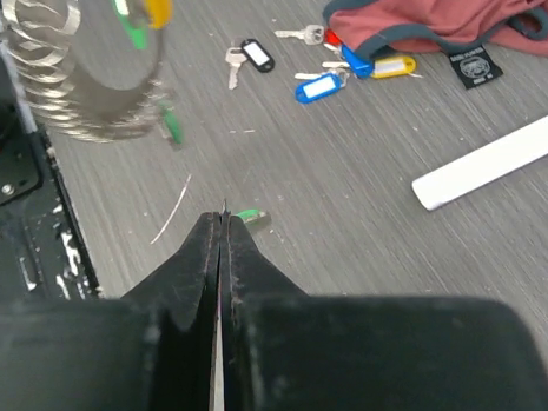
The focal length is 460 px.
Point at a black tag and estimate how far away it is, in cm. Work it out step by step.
Location: (475, 68)
Endpoints: (457, 74), (489, 58)
Apparent span = sqrt((489 - 457)^2 + (74 - 58)^2) = 36 px
Real span ≈ 3.6 cm
Depth = focal length * real span / apparent span = 460 * 3.6 / 36 = 46.0 cm
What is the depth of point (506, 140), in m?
0.41
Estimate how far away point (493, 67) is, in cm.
45.1
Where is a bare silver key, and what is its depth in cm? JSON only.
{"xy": [312, 33], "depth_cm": 50.4}
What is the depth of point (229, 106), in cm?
49.3
